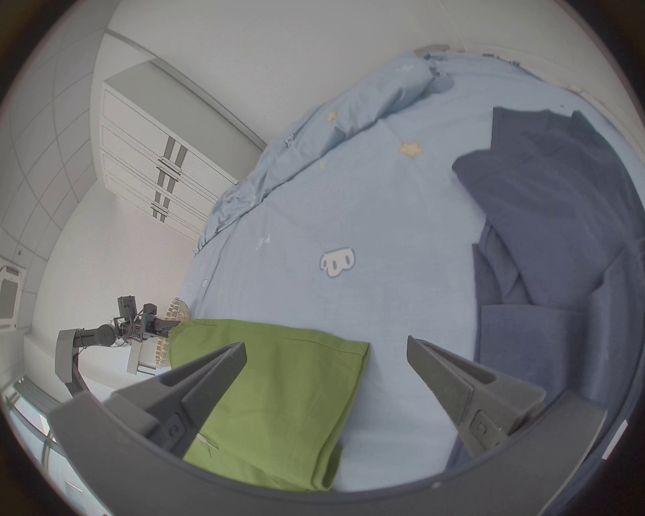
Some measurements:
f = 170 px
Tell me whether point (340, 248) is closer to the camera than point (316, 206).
yes
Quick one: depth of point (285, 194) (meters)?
0.436
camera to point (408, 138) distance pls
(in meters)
0.229
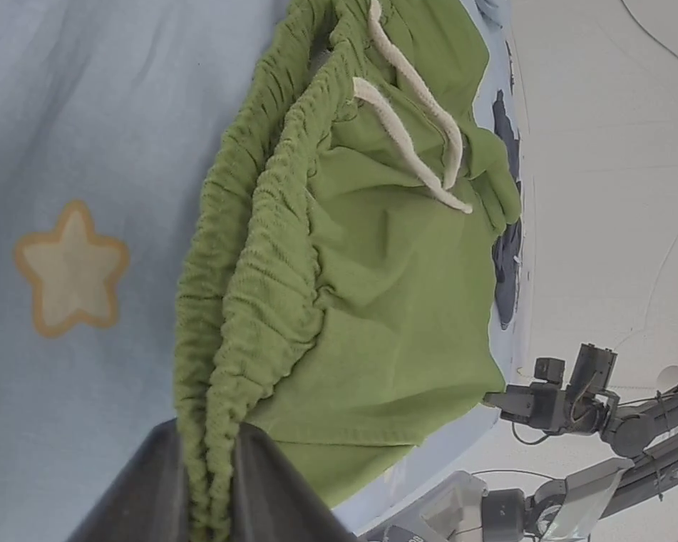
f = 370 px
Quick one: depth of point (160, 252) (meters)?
0.110
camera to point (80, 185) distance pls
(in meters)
0.084
